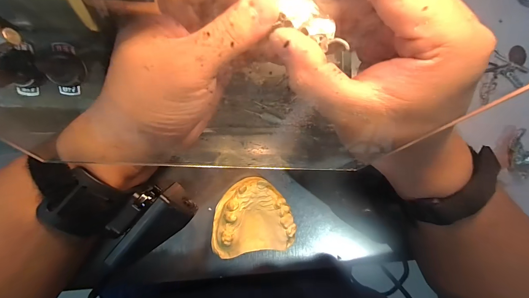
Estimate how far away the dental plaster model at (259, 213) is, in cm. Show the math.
Edges: (212, 225), (296, 225)
Physical size ≈ 7.5 cm
Size in pixels = 296 - 212 = 84 px
Focal length ≈ 260 px
Distance = focal length * physical size / size in pixels = 260 * 7.5 / 84 = 23.2 cm
